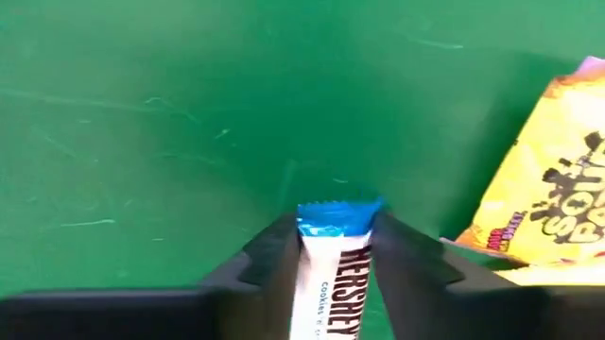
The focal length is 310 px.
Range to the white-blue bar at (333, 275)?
99 mm
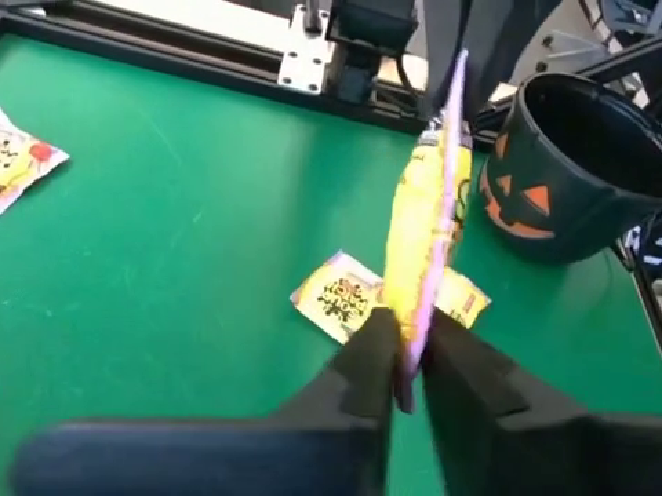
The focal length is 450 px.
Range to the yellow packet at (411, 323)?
96 mm
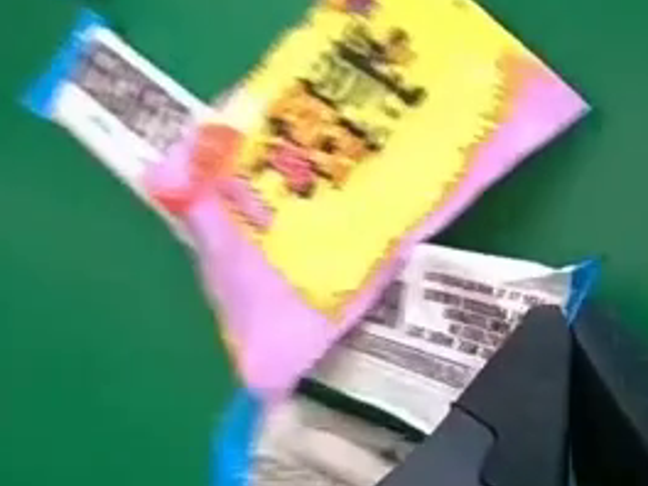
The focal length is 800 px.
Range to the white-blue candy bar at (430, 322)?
140 mm
